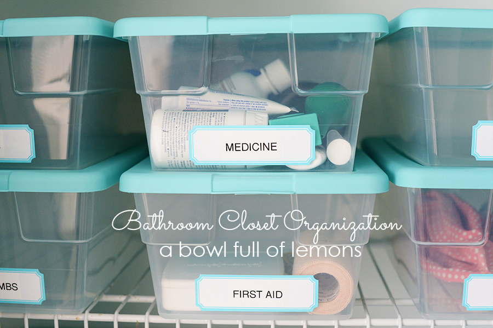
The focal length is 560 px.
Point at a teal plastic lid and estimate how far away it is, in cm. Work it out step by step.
Position in the image: (250, 24)
Edges: (114, 27), (386, 22)
Size in pixels = sqrt((386 - 114)^2 + (27 - 22)^2) = 272 px
True size: about 20.8 cm
Distance from the camera = focal length * true size / size in pixels = 560 * 20.8 / 272 = 42.8 cm
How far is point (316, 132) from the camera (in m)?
0.440
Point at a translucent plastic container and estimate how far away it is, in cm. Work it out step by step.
Position in the image: (257, 86)
Edges: (136, 88), (366, 88)
Size in pixels = 366 - 136 = 230 px
True size: about 18.1 cm
Distance from the camera = focal length * true size / size in pixels = 560 * 18.1 / 230 = 44.1 cm
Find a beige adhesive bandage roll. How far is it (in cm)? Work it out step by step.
Position in the image: (327, 278)
Edges: (303, 236), (345, 308)
Size in pixels = sqrt((345 - 303)^2 + (308 - 236)^2) = 83 px
True size: about 6.9 cm
Distance from the camera = focal length * true size / size in pixels = 560 * 6.9 / 83 = 46.6 cm
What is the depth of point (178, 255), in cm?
46.6
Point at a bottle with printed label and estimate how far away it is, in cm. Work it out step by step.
Position in the image: (180, 128)
Edges: (149, 147), (265, 114)
Size in pixels = sqrt((265 - 149)^2 + (147 - 114)^2) = 121 px
True size: about 9.6 cm
Distance from the camera = focal length * true size / size in pixels = 560 * 9.6 / 121 = 44.4 cm
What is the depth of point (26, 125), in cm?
45.4
